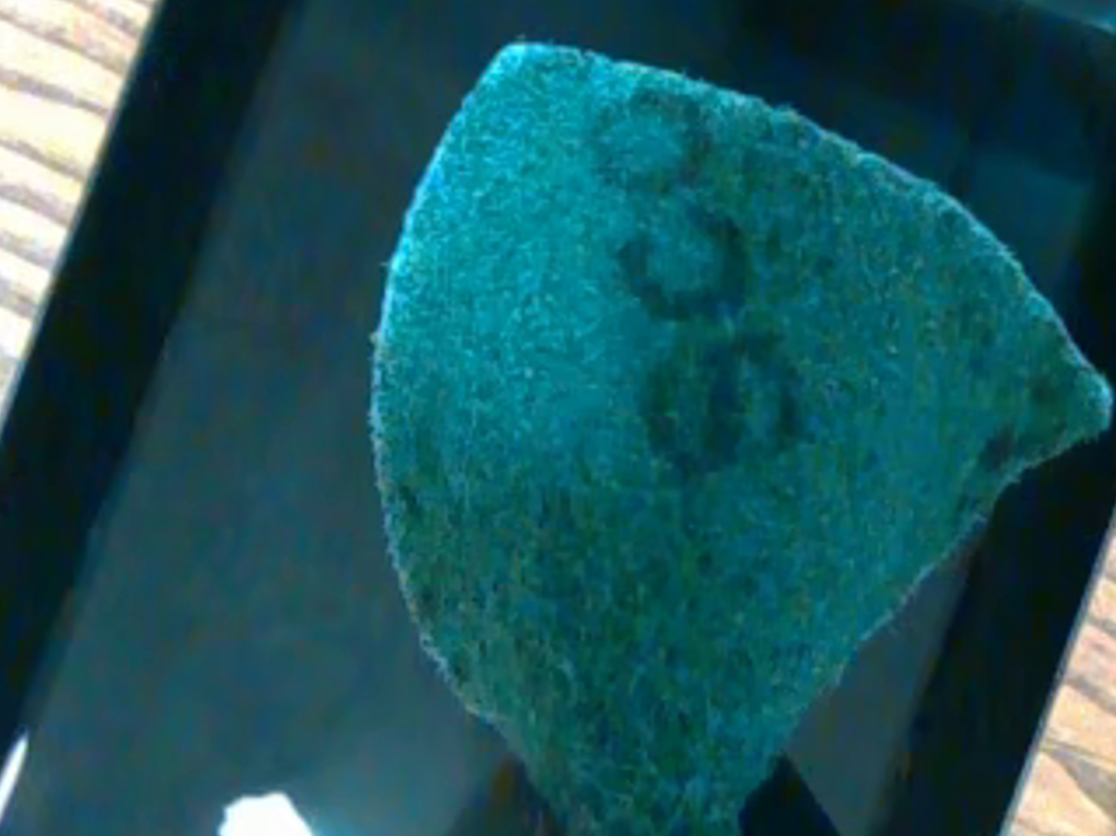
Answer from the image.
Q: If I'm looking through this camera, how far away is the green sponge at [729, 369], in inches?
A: 3.0 inches.
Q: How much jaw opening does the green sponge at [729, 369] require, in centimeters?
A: 4.2 centimeters.
